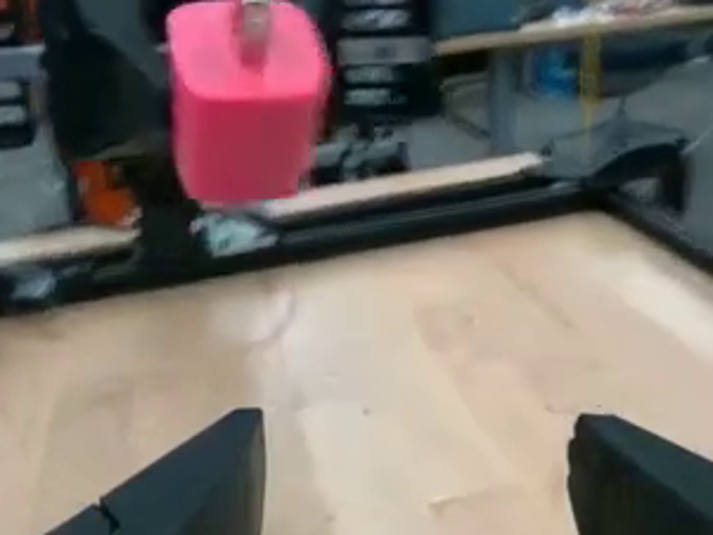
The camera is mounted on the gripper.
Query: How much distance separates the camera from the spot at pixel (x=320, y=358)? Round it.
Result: Approximately 19 in.
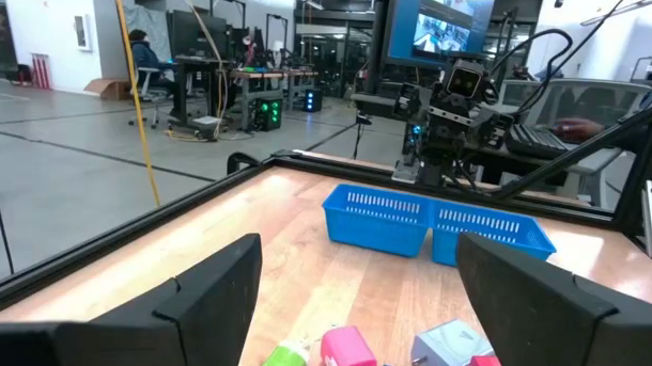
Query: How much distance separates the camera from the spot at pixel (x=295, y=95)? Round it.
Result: Approximately 232 in.
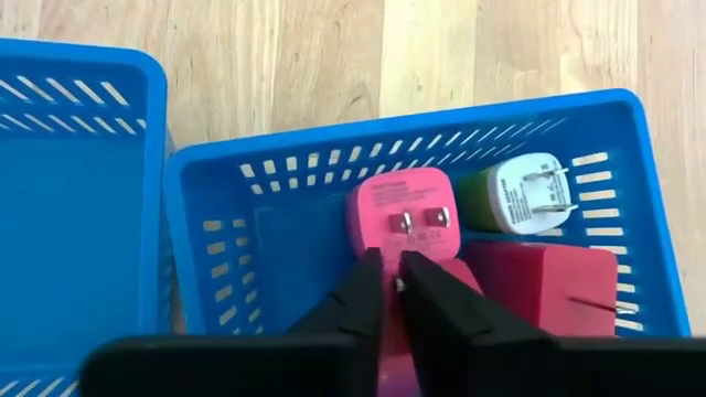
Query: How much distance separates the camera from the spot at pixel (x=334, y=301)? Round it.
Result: Approximately 3 in.
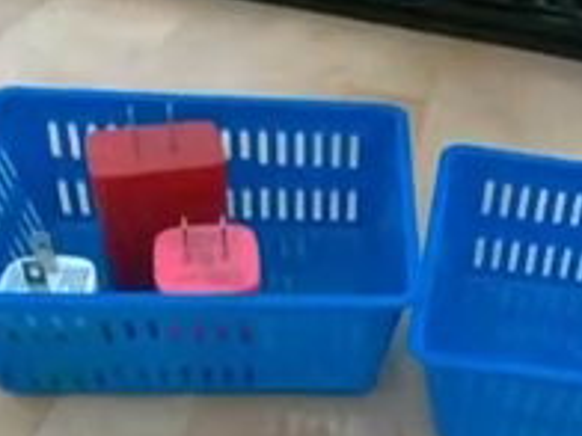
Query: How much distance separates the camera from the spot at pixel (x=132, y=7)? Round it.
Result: Approximately 22 in.
